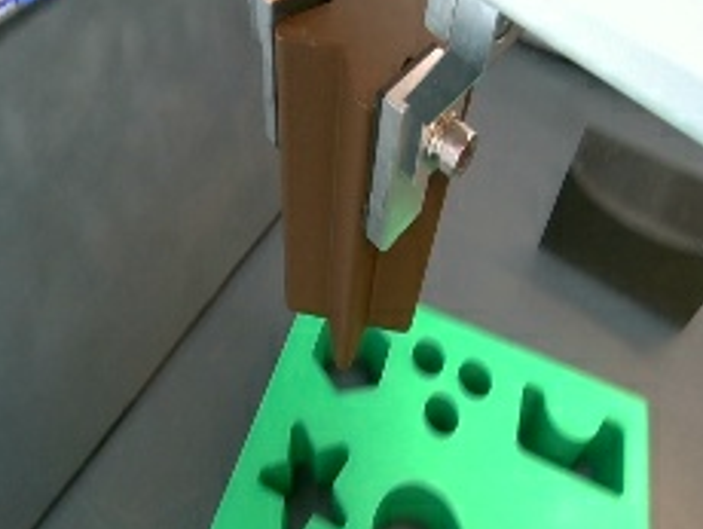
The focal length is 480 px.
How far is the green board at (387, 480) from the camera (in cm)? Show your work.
Actual size ≈ 24.7 cm
Edge pixels: (230, 480), (646, 480)
Apparent size = 646 - 230 = 416 px
Depth = focal length * actual size / apparent size = 480 * 24.7 / 416 = 28.5 cm
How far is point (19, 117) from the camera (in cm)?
33.3
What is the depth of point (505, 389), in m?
0.311
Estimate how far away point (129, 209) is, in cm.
37.4
